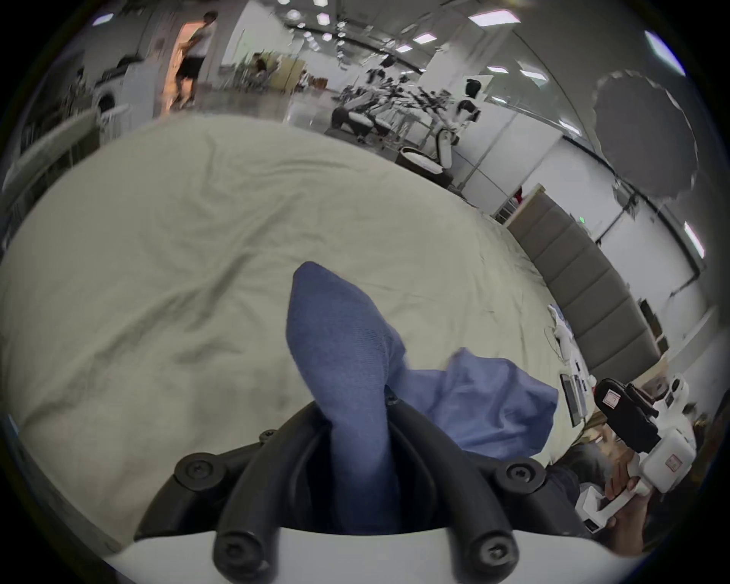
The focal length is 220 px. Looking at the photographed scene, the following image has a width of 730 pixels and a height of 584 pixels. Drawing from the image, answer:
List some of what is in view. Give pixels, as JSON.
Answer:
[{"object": "blue shirt", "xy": [339, 346]}]

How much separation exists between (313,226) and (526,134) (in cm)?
342.8

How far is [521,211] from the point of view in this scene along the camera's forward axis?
1039 millimetres

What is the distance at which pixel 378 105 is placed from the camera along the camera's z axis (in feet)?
11.862

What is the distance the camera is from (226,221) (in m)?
0.262

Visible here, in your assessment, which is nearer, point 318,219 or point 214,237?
point 214,237

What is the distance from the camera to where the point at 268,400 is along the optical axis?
16.6cm

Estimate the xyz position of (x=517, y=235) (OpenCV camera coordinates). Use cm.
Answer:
(91.0, -34.5, 105.7)

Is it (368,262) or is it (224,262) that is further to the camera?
(368,262)

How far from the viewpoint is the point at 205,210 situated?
10.05 inches

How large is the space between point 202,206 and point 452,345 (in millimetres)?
447

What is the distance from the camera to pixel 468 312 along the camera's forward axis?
0.379 meters

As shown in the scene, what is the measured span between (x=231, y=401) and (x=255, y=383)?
0.096ft

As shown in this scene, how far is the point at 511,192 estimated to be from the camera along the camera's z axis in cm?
217.0

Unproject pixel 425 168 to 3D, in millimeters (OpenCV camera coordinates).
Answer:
(688, -1431, 2149)

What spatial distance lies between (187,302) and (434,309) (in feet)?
1.113

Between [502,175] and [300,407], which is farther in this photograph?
[502,175]

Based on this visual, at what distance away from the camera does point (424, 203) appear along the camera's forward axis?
658 millimetres
